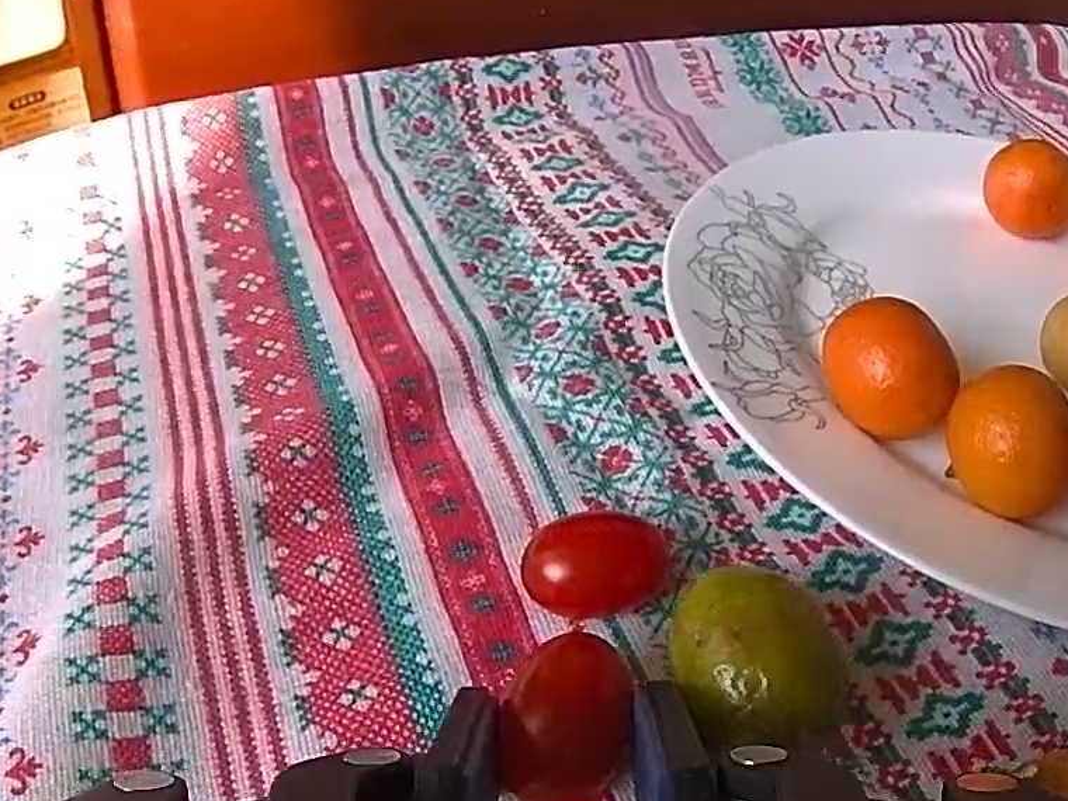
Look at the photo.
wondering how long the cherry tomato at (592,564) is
approx. 2.7 cm
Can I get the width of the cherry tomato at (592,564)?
approx. 1.9 cm
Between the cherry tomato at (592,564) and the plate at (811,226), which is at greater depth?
the plate
